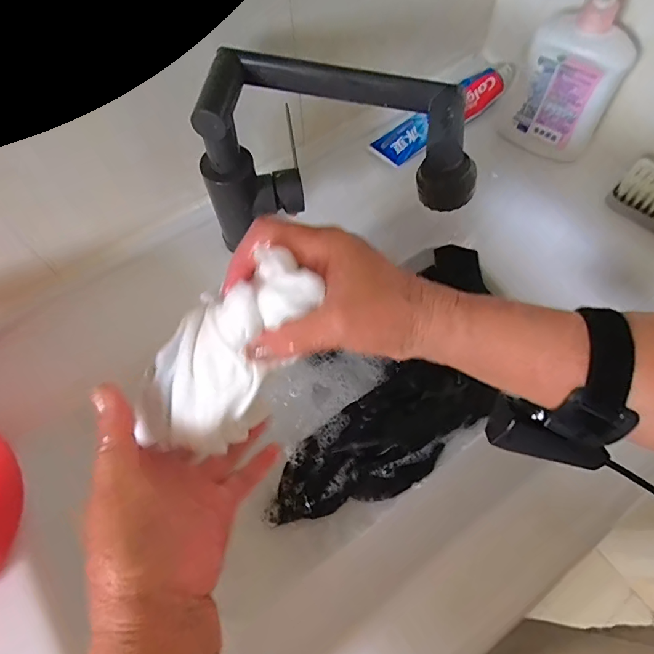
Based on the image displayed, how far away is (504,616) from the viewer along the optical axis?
415 mm

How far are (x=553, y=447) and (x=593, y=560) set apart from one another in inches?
42.75

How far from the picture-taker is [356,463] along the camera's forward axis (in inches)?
18.50

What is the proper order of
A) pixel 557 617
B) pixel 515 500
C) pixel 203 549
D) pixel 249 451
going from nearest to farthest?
1. pixel 203 549
2. pixel 249 451
3. pixel 515 500
4. pixel 557 617

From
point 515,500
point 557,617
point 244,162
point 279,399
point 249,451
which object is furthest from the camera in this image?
point 557,617

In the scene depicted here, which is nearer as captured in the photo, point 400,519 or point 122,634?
point 122,634

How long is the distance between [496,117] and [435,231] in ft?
0.535

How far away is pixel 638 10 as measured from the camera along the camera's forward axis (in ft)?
1.502

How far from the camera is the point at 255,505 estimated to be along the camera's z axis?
451mm

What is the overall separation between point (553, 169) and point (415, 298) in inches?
14.81

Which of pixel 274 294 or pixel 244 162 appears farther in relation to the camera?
pixel 244 162

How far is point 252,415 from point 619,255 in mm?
444

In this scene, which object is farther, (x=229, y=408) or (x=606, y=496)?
(x=606, y=496)

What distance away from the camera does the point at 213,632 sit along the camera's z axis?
239 mm

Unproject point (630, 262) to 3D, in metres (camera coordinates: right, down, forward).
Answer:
(0.333, -0.071, 0.487)

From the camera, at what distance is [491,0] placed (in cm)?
54.0

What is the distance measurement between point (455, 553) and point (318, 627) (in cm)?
14.9

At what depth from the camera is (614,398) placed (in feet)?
0.771

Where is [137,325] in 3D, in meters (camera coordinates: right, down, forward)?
(-0.224, -0.002, 0.523)

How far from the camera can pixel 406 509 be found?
1.507 ft

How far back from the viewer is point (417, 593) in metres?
0.432

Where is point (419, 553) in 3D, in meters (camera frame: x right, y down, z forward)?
(0.093, 0.226, 0.445)

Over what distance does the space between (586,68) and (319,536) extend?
0.528 meters
